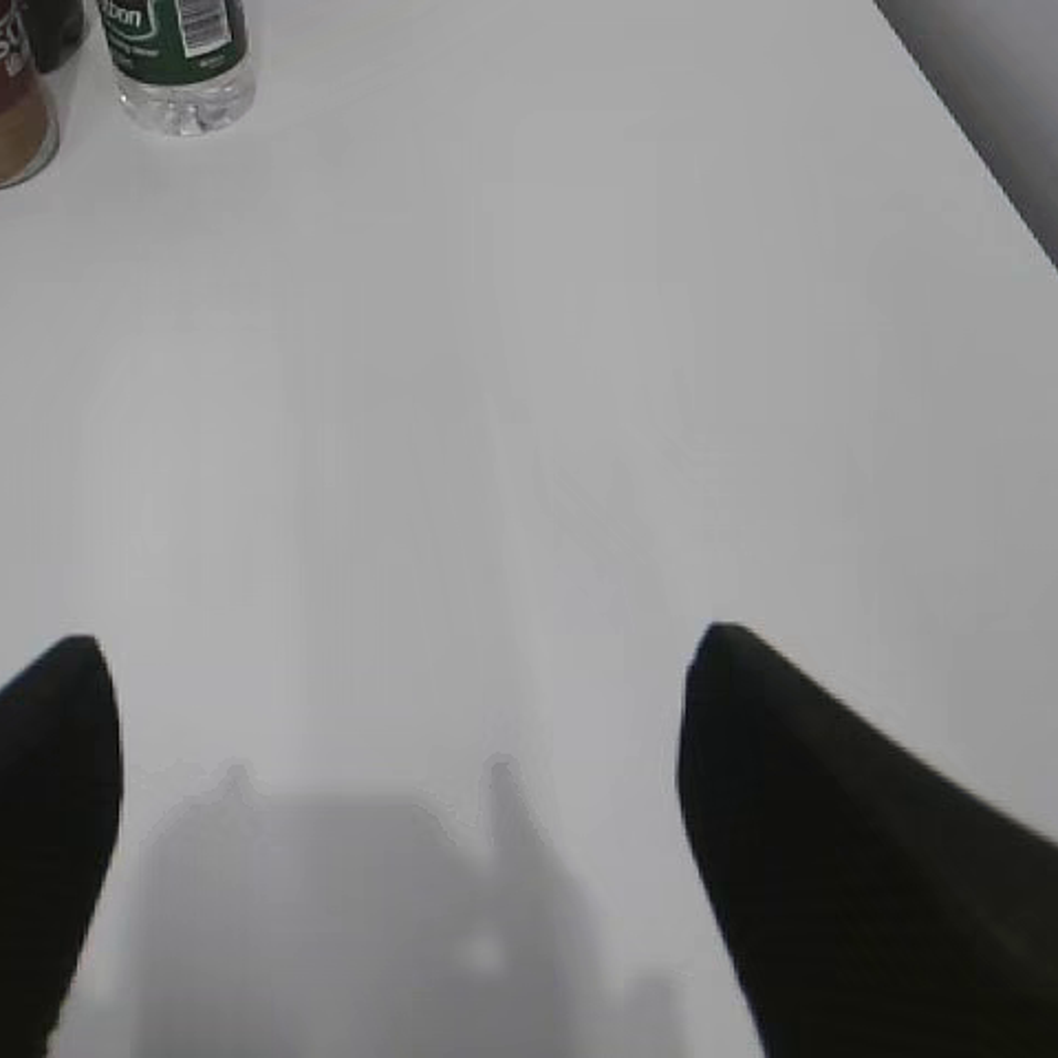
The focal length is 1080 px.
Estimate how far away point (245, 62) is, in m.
0.344
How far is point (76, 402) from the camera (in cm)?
28.3
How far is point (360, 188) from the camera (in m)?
0.327
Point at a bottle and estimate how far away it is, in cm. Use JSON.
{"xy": [184, 67], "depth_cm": 32.8}
